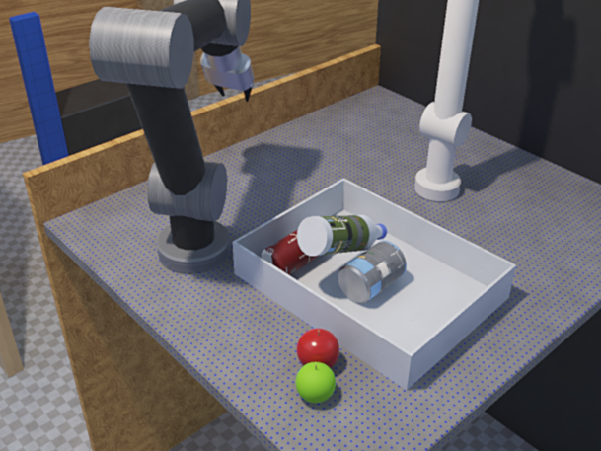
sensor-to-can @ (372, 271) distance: 1.3 m
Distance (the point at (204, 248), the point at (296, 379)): 0.4 m
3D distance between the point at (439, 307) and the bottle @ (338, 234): 0.2 m
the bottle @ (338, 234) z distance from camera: 1.2 m
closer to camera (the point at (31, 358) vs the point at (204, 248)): the point at (204, 248)
